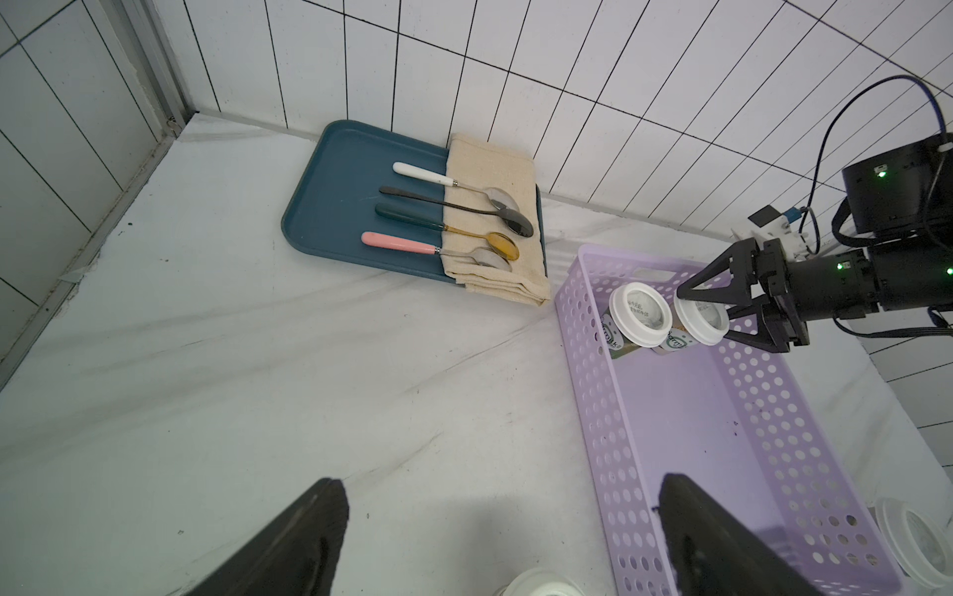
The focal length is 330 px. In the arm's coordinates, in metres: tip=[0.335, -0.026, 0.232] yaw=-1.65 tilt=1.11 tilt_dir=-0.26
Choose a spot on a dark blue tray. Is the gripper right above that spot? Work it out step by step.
Dark blue tray: pixel (329, 214)
Going straight down, the gripper lands at: (398, 527)
Gap right in the picture ≈ -0.124 m
Gap up in the picture ≈ 0.288 m
Picture right, in the arm's axes = (cos(yaw), sin(yaw)) = (cos(-1.65), sin(-1.65)) = (-0.079, -0.997)
Picture up, in the arm's axes = (-sin(yaw), cos(yaw)) = (0.997, -0.079)
Move = gap right * picture right + gap up * picture up = -0.124 * (-0.079, -0.997) + 0.288 * (0.997, -0.079) = (0.297, 0.101) m
New position = tip + move = (0.335, -0.026) + (0.297, 0.101) = (0.632, 0.075) m
Distance to move = sqrt(0.297^2 + 0.101^2) = 0.314 m
Lined up (within 0.02 m)? 0.314 >= 0.02, so no
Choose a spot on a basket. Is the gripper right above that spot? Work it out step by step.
Basket: pixel (703, 412)
Going straight down, the gripper lands at: (398, 527)
Gap right in the picture ≈ 0.360 m
Gap up in the picture ≈ 0.119 m
Picture right, in the arm's axes = (cos(yaw), sin(yaw)) = (cos(-1.65), sin(-1.65)) = (-0.079, -0.997)
Picture up, in the arm's axes = (-sin(yaw), cos(yaw)) = (0.997, -0.079)
Move = gap right * picture right + gap up * picture up = 0.360 * (-0.079, -0.997) + 0.119 * (0.997, -0.079) = (0.090, -0.368) m
New position = tip + move = (0.335, -0.026) + (0.090, -0.368) = (0.425, -0.394) m
Distance to move = sqrt(0.090^2 + (-0.368)^2) = 0.379 m
Lined up (within 0.02 m)? 0.379 >= 0.02, so no
